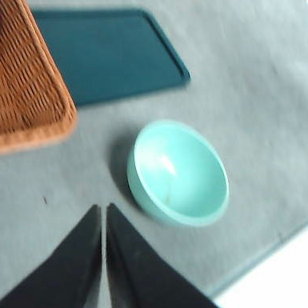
The gripper must shift which way to line up with the basket at <34, 115>, left or right?
Left, judging by the image.
How far past the fingertips, in the pointing direction, is the basket at <34, 115>?
Estimated 26.0 centimetres.
